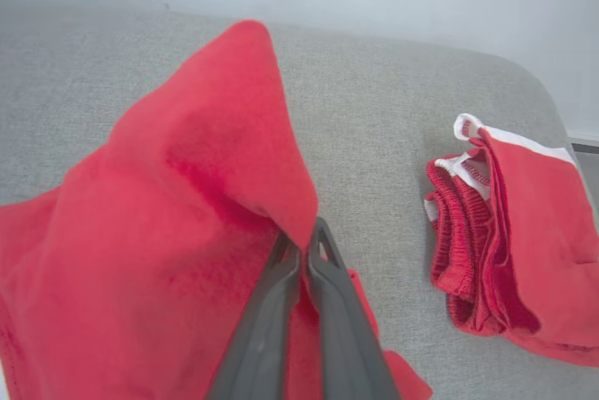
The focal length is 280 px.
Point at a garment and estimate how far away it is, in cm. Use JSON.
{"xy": [517, 269], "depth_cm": 15.4}
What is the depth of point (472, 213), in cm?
18.0
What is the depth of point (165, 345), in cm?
15.1
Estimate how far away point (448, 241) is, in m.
0.189
